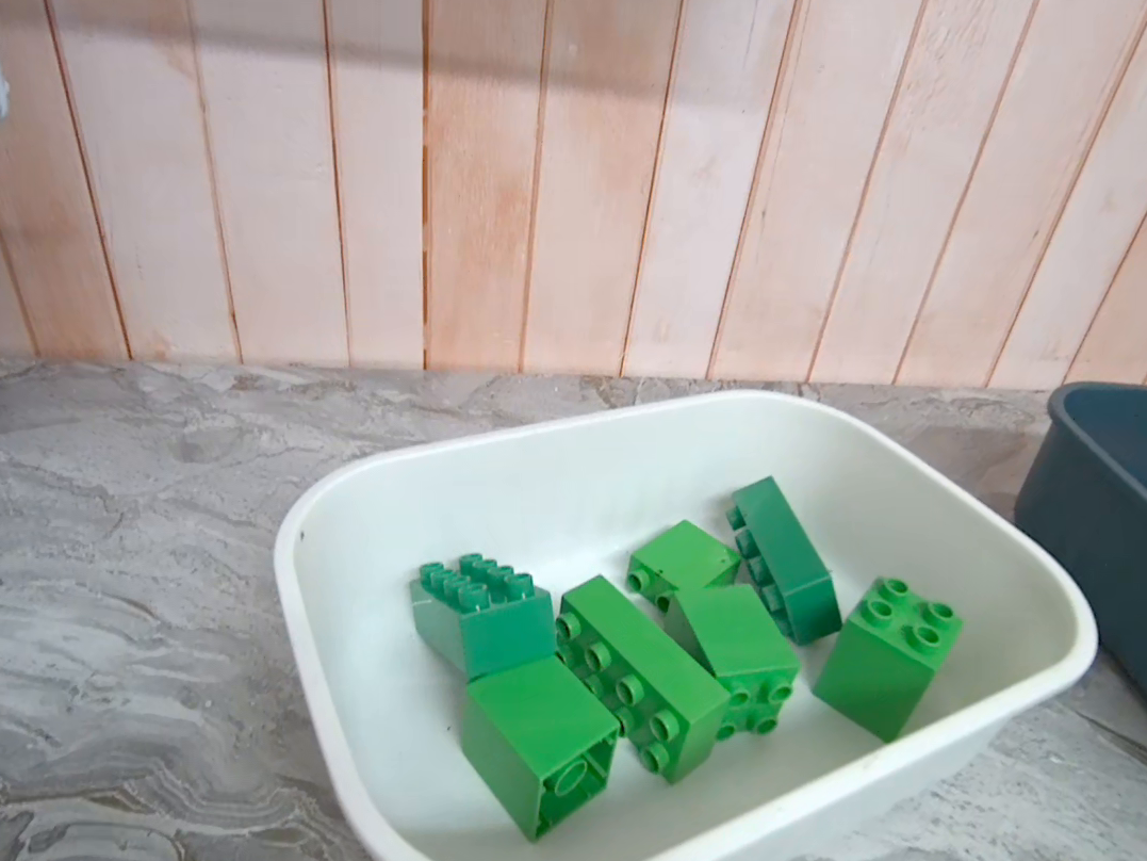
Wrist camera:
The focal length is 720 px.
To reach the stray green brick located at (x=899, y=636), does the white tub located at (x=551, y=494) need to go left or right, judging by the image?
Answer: Right
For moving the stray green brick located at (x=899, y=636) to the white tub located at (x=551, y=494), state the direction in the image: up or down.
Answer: Up
